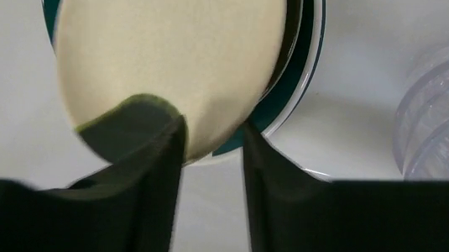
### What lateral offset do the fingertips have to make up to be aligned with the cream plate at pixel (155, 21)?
3.2cm to the left.

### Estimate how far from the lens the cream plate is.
Approximately 17.7cm.

